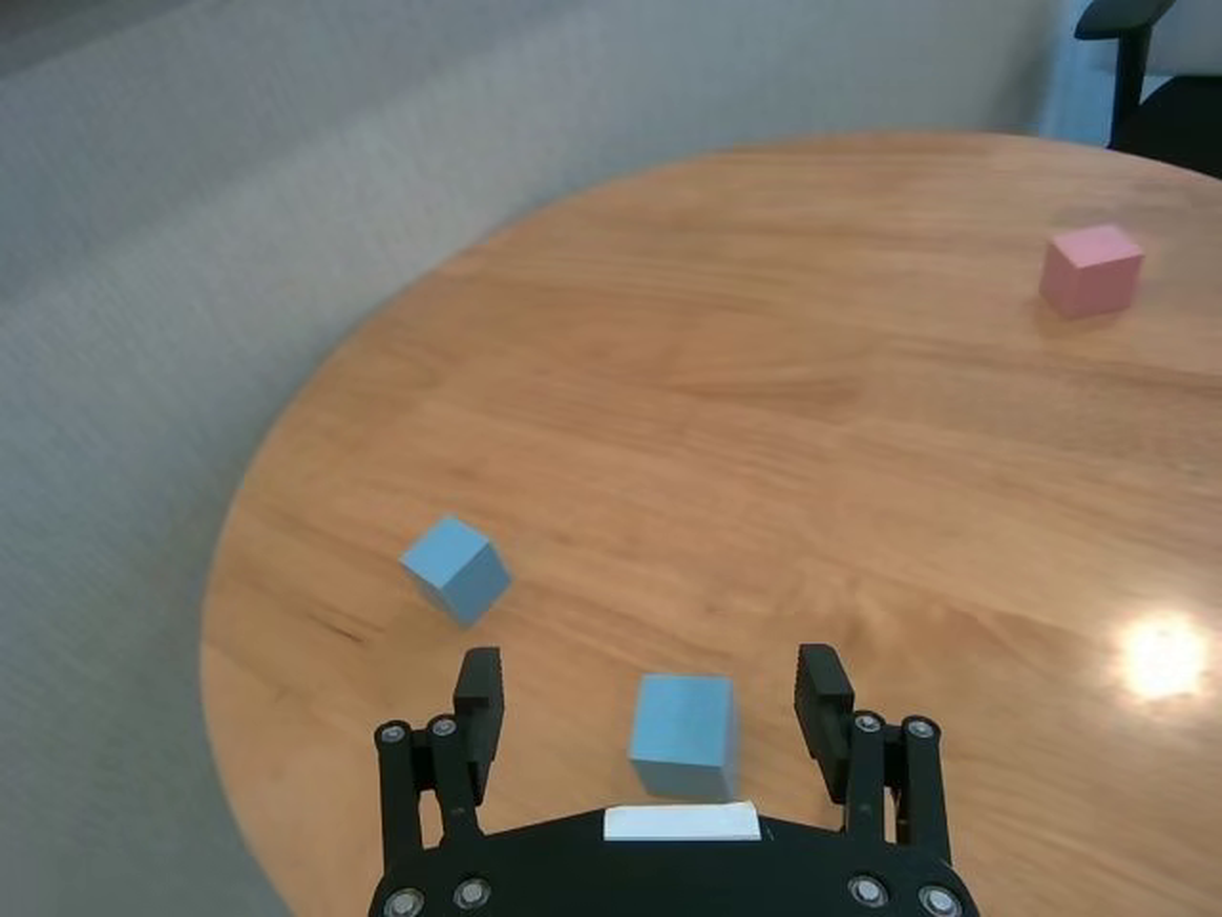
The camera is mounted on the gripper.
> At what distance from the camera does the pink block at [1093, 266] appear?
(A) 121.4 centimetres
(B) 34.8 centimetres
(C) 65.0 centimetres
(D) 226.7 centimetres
B
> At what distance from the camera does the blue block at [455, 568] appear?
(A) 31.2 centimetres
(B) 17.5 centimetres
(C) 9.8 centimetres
A
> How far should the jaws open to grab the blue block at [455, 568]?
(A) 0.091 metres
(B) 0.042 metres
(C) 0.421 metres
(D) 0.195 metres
B
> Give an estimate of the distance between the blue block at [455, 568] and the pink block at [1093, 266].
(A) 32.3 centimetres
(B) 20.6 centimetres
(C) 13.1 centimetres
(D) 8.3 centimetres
A
